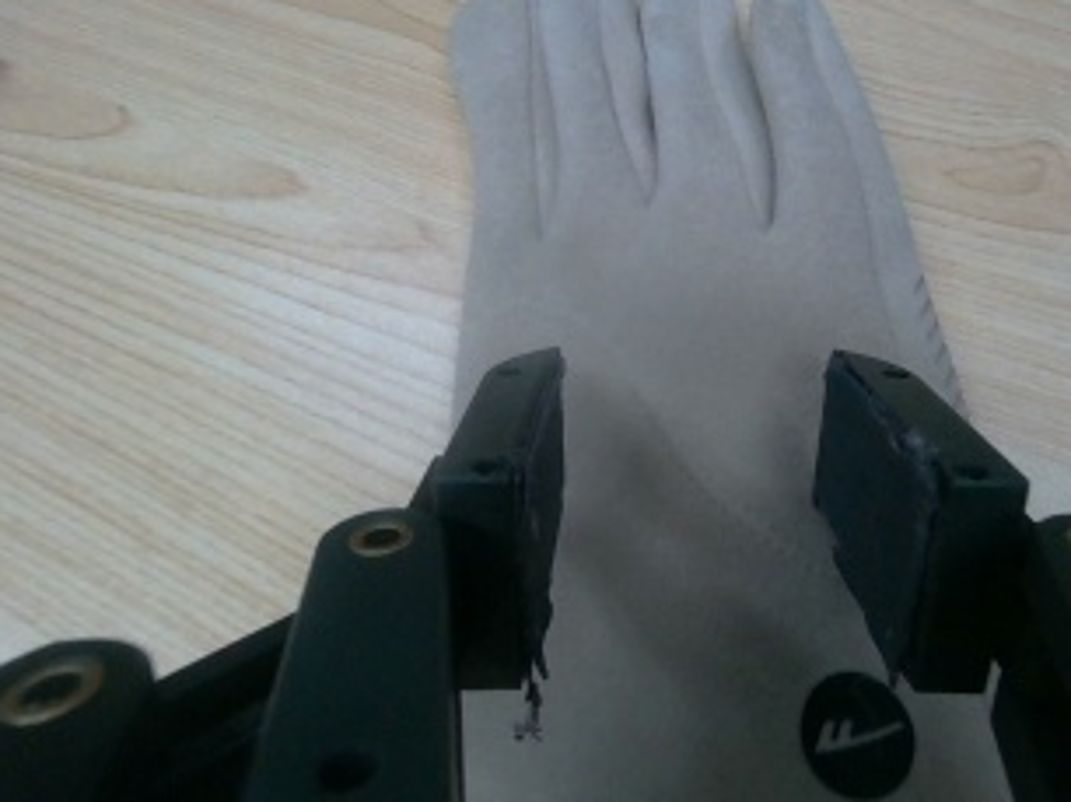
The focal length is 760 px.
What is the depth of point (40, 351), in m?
0.146
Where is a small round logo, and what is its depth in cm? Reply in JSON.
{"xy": [852, 719], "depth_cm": 9.1}
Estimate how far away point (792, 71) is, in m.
0.164
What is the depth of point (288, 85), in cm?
18.0
